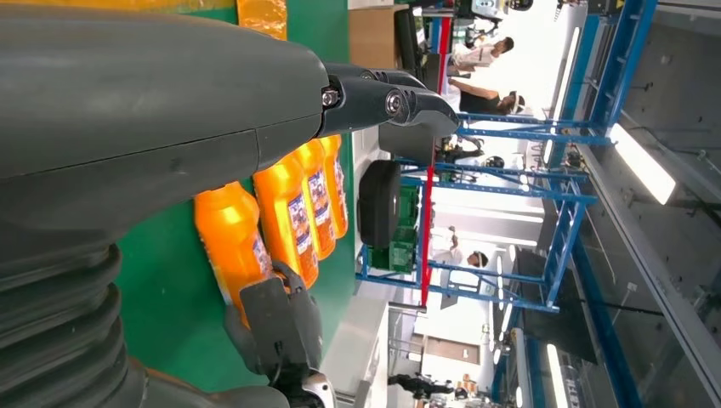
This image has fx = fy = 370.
Operator: How far from the camera would you say the point at (x=341, y=390) is?
Robot: 5.2 ft.
